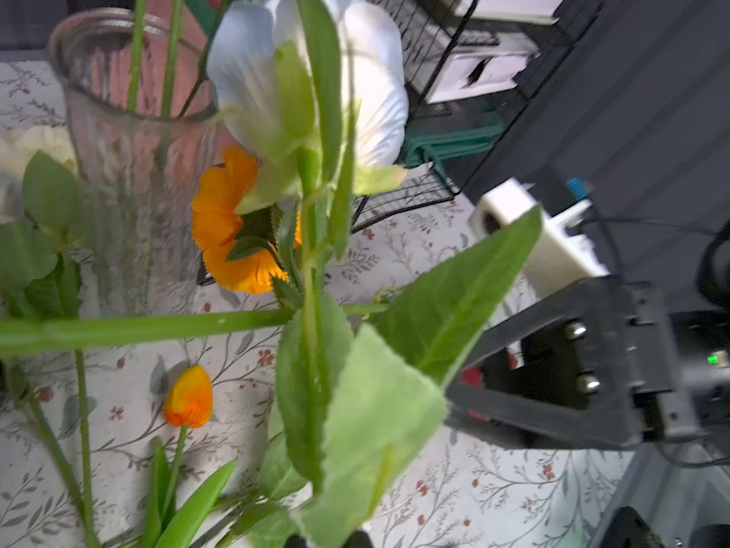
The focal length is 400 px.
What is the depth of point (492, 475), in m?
0.38
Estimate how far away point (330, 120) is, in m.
0.11
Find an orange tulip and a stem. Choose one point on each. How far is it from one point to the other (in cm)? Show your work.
Orange tulip: at (187, 410), depth ~ 28.5 cm
Stem: at (81, 373), depth ~ 29.0 cm
Gap across the image ~ 8.3 cm
Depth gap = 29.0 - 28.5 = 0.5 cm
Distance = sqrt(gap across the image**2 + depth gap**2) = sqrt(8.3**2 + 0.5**2) = 8.3 cm
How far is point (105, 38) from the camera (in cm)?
19.3
